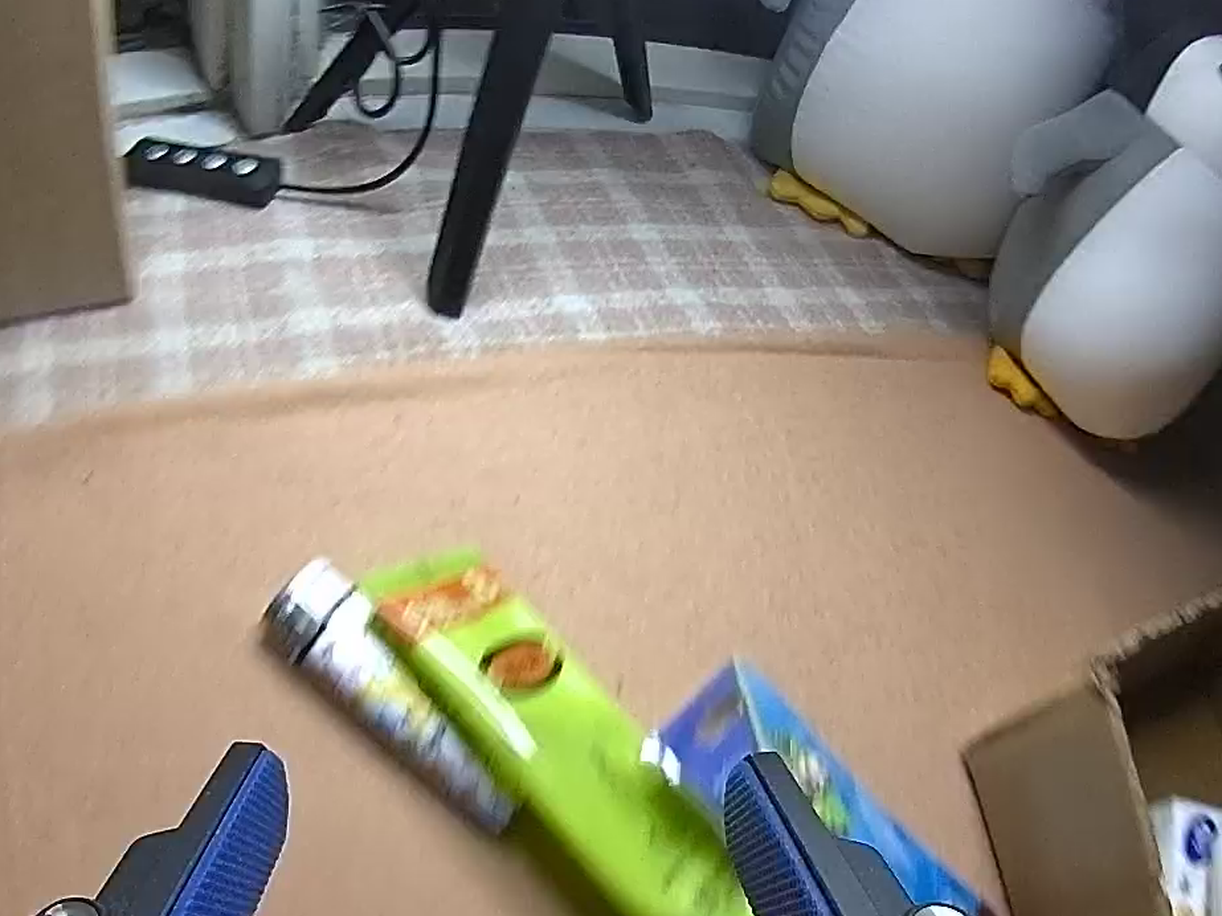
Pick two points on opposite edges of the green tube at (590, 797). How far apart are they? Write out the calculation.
Physical span ≈ 2.7 cm
Edge pixels: (552, 833), (641, 751)
Span in pixels = √((641 − 552)² + (833 − 751)²) = 121 px
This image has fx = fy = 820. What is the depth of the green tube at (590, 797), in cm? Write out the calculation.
Depth = focal length × physical span ÷ span in pixels = 820 × 2.7 ÷ 121 = 18.3 cm
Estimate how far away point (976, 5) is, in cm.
24.4
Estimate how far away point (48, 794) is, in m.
0.162
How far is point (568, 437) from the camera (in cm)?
24.1
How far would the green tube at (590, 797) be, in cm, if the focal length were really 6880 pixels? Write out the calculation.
Depth = focal length × physical span ÷ span in pixels = 6880 × 2.7 ÷ 121 = 153.5 cm
